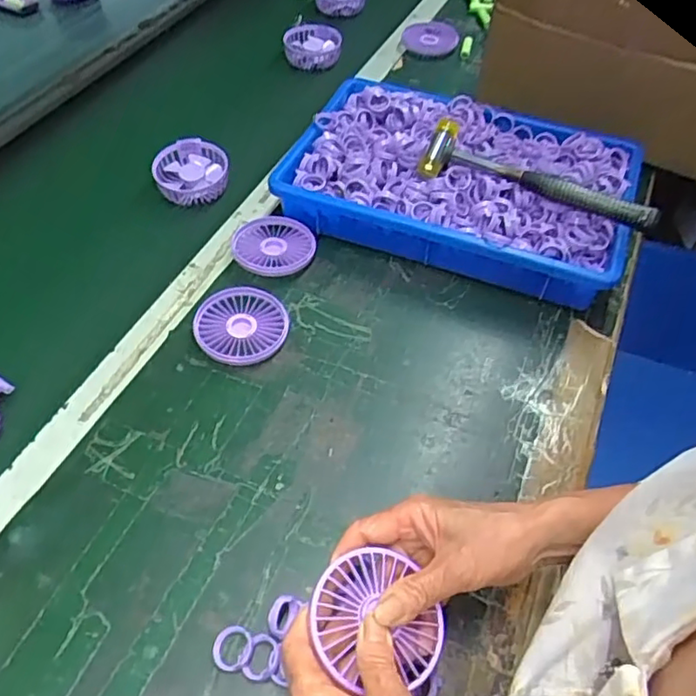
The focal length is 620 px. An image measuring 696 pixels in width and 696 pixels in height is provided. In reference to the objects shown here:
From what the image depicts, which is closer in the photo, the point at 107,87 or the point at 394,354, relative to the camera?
the point at 394,354

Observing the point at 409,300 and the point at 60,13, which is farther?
the point at 60,13

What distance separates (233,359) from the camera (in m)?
0.56

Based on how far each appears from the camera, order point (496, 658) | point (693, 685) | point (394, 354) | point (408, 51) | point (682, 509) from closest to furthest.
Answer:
point (693, 685)
point (682, 509)
point (496, 658)
point (394, 354)
point (408, 51)

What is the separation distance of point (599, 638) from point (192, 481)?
320mm

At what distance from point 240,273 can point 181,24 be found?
2.281ft

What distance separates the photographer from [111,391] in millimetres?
556

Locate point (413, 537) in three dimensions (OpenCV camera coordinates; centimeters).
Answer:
(4.4, 12.9, 41.7)

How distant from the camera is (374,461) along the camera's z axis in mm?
517

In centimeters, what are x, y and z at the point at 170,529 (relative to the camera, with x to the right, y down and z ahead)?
(-13.7, 14.0, 47.5)

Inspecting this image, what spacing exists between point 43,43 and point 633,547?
117.8cm

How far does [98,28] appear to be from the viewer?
1.09 m

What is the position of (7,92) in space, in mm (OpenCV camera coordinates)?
(-576, -431, 1039)

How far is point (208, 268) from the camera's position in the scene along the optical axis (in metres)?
0.65

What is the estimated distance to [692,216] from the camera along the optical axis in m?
0.94

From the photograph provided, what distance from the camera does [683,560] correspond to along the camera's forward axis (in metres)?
0.29

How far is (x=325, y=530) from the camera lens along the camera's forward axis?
1.576ft

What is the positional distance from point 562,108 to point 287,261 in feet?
1.66

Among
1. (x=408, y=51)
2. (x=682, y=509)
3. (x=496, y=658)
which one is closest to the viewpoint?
(x=682, y=509)

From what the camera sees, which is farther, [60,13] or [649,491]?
[60,13]

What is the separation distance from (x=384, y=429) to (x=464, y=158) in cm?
30.8

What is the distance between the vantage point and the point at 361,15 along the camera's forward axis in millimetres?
1111

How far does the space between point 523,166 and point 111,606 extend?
56.9cm
